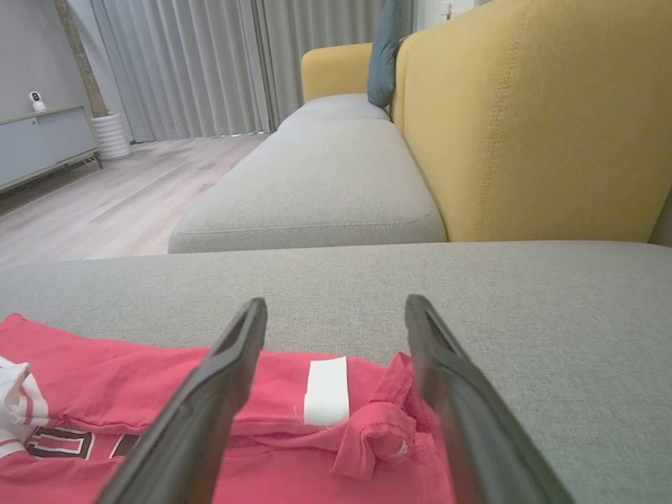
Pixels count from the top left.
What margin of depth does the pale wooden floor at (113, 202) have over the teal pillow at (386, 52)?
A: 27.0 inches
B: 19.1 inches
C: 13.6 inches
C
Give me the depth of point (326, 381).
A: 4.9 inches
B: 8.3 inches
B
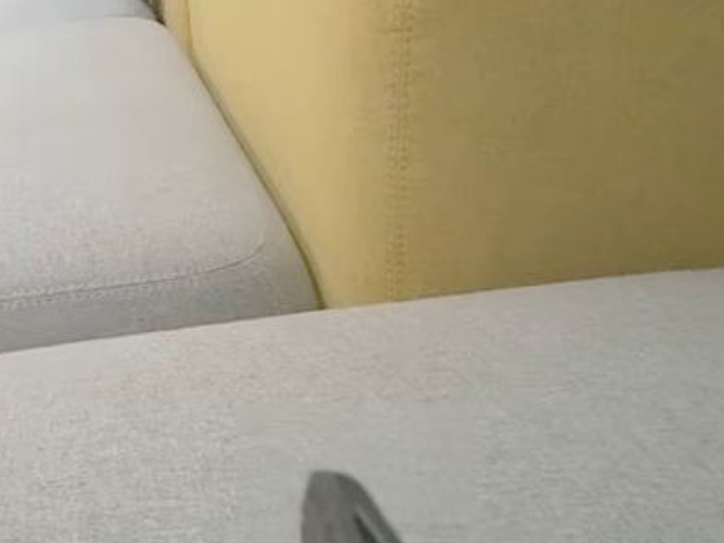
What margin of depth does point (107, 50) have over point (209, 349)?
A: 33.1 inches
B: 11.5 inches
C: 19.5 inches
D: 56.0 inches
A
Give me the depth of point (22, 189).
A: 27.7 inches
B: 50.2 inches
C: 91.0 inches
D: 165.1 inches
A
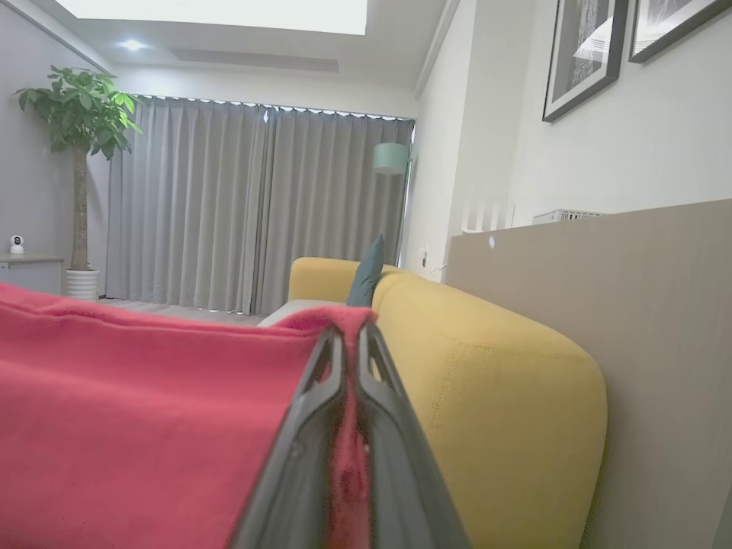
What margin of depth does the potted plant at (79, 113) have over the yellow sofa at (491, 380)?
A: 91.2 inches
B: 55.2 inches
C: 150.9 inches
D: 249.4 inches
A
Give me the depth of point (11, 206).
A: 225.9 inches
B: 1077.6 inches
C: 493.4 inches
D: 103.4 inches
D
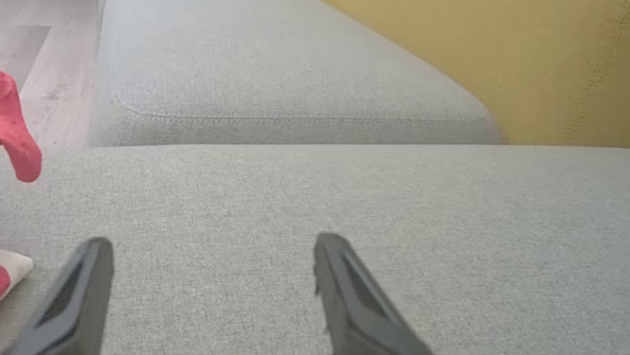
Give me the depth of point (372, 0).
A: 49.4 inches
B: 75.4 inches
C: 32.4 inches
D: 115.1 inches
A
